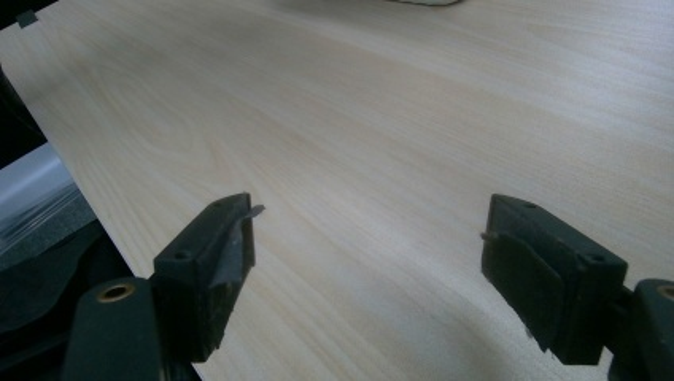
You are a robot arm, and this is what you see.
Of pixel <457, 69> and pixel <464, 246>, which has the smaller depth?
pixel <464, 246>

Find the distance between pixel <247, 75> and pixel <463, 203>. Measure in inches. Number only.
6.9

Range to pixel <247, 75>? Measure in inches. Number only.
9.7

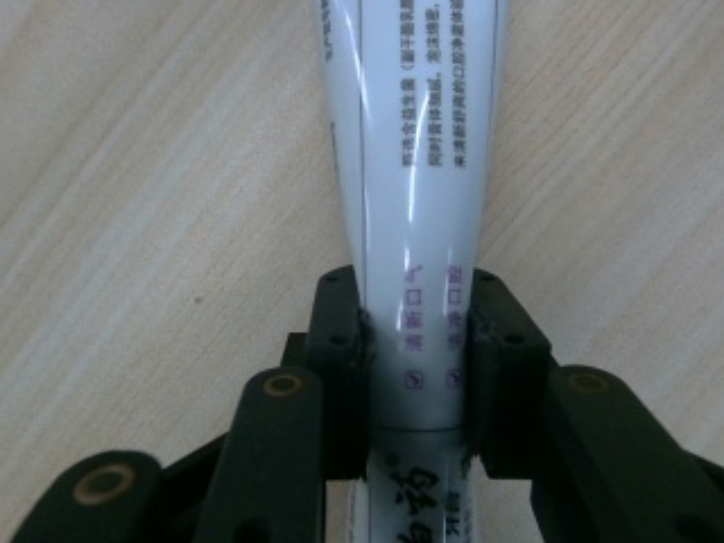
Of pixel <467, 141> and pixel <679, 75>, which has the smaller depth?
pixel <467, 141>

Find the distance between pixel <467, 141> and pixel <661, 374>. Measure in inches. Number only.
3.0

Range to pixel <661, 374>? Measure in inches. Number only.
4.4

